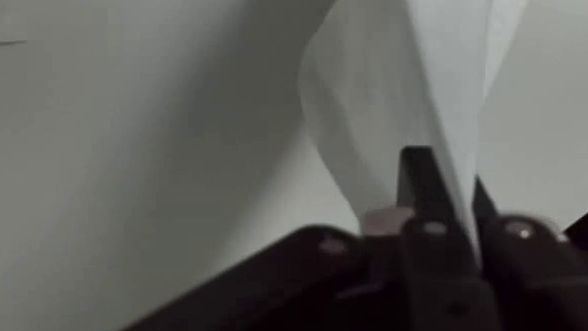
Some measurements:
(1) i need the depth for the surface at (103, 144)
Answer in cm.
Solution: 42.5
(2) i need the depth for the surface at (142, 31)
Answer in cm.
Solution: 40.6
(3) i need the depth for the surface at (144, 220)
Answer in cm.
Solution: 45.7
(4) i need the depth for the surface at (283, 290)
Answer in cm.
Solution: 10.9
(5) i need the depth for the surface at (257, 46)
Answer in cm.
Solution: 43.6
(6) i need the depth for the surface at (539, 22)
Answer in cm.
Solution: 51.2
